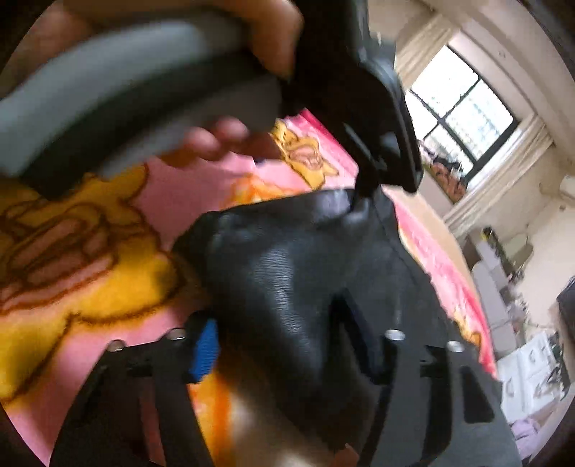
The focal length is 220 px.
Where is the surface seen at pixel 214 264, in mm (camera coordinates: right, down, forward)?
(-29, 11, 86)

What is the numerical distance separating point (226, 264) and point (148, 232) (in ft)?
0.226

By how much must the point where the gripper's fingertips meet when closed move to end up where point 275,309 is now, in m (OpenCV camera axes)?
(-0.005, -0.007, -0.043)

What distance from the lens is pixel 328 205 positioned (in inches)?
5.92

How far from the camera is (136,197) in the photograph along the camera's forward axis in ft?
0.407

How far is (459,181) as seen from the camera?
6.643 ft

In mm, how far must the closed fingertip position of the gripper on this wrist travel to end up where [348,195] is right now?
96

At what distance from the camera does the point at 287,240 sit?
0.109 m

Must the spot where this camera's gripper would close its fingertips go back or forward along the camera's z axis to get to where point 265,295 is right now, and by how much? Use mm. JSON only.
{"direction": "back", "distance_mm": 44}

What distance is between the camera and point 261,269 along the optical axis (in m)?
0.090

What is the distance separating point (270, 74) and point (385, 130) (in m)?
0.055

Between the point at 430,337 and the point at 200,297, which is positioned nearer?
the point at 200,297

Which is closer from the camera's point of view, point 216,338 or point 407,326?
point 216,338

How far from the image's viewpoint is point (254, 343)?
0.086 meters

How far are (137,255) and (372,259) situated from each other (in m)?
0.163

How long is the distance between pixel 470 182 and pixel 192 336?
328.8 centimetres

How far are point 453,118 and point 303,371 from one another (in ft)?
12.112

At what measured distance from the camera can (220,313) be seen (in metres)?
0.091

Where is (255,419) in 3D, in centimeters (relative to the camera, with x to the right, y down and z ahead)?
(-1.5, 9.1, 8.0)

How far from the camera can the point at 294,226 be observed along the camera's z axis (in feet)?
0.395

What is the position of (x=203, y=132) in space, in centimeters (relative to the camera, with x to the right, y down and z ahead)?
(-2.9, -3.7, 6.8)

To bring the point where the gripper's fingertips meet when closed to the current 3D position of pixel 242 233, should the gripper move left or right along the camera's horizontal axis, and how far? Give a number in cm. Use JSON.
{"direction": "left", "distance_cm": 2.1}

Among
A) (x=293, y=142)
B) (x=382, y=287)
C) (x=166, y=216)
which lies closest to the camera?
(x=166, y=216)

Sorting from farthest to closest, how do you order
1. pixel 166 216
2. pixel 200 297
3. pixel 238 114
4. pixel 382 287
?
pixel 382 287 → pixel 166 216 → pixel 200 297 → pixel 238 114

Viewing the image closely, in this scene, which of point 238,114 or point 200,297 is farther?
point 200,297

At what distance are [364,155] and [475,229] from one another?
304.2 cm

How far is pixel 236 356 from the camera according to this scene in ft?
0.326
